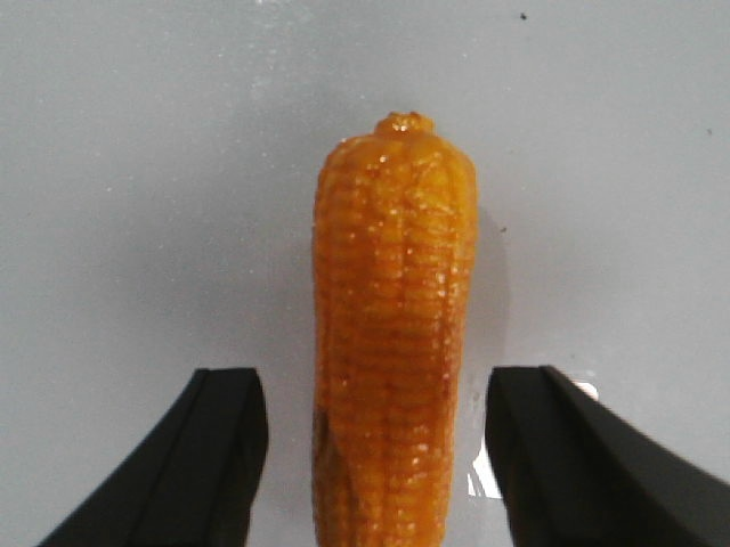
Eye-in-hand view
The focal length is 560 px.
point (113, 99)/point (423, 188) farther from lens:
point (113, 99)
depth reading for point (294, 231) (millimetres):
184
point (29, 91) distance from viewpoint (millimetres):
192
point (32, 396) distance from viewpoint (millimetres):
195
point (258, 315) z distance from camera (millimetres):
186
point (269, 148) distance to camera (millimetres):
184
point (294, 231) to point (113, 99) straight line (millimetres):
75
